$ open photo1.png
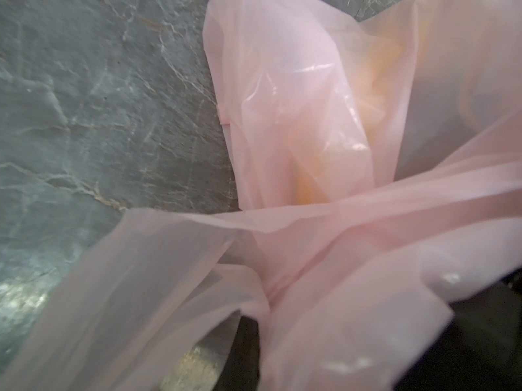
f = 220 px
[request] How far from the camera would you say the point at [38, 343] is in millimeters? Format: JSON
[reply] {"estimate_mm": 73}
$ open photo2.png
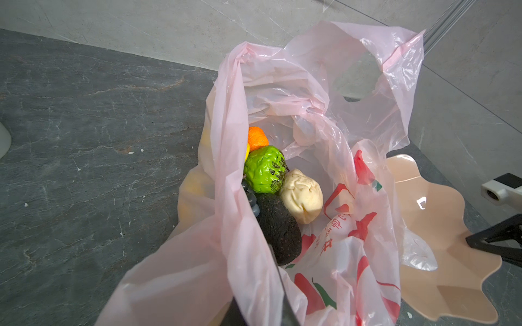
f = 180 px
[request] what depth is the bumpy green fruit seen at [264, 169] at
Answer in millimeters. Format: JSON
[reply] {"estimate_mm": 249}
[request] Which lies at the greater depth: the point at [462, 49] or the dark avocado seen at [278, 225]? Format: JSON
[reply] {"estimate": "point at [462, 49]"}
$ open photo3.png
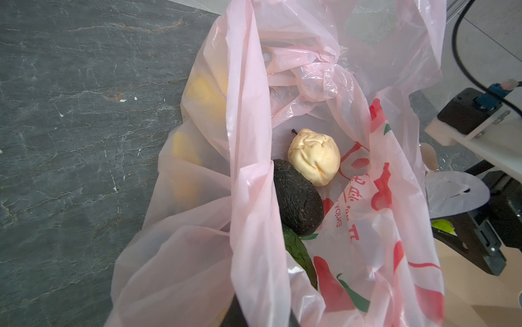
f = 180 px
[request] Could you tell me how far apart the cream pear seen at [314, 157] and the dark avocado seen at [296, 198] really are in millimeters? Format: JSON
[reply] {"estimate_mm": 55}
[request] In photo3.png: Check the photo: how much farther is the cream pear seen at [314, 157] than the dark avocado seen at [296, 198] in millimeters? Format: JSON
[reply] {"estimate_mm": 29}
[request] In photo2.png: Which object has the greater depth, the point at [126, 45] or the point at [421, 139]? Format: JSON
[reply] {"estimate": "point at [421, 139]"}
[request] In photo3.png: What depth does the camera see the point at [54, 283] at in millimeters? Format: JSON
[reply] {"estimate_mm": 139}
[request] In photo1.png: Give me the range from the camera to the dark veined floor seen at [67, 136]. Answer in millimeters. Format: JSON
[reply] {"estimate_mm": 76}
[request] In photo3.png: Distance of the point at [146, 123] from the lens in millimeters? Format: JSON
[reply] {"estimate_mm": 228}
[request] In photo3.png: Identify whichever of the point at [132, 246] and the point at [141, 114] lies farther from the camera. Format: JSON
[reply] {"estimate": "point at [141, 114]"}
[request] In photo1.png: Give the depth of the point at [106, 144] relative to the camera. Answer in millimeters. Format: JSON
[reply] {"estimate_mm": 81}
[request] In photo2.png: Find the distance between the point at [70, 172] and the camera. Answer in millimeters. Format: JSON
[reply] {"estimate_mm": 229}
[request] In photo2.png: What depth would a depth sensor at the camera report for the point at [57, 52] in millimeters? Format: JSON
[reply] {"estimate_mm": 342}
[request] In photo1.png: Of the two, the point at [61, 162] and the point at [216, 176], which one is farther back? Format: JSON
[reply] {"estimate": "point at [216, 176]"}
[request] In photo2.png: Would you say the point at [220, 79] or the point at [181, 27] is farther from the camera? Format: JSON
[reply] {"estimate": "point at [181, 27]"}
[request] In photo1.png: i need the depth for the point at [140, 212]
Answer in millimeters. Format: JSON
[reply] {"estimate_mm": 88}
